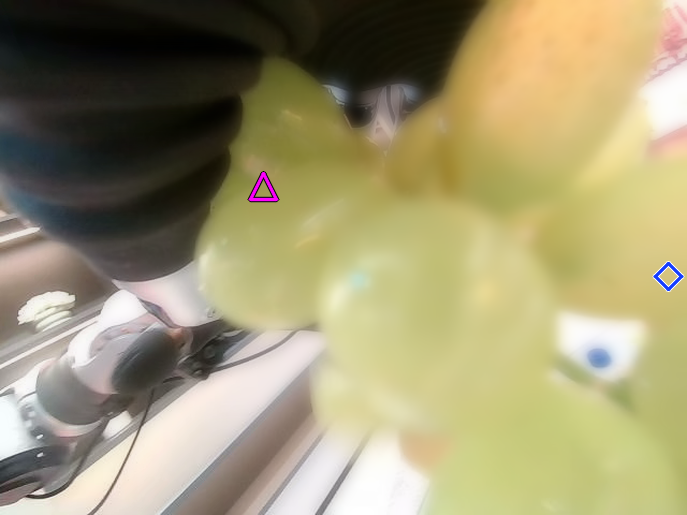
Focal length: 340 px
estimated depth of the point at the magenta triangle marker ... 2.5 in
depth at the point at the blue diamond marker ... 2.0 in
